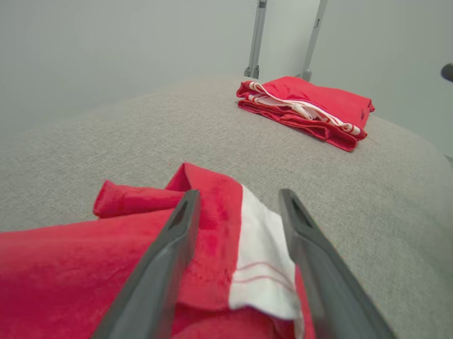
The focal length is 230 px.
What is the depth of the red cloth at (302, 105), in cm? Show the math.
Physical span ≈ 18.8 cm
Edge pixels: (241, 84), (364, 127)
Apparent span = √((364 − 241)² + (127 − 84)²) = 130 px
Distance = focal length × physical span ÷ apparent span = 230 × 18.8 ÷ 130 = 33.3 cm
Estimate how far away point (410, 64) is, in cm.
86.2
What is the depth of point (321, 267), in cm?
6.9
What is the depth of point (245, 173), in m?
0.22
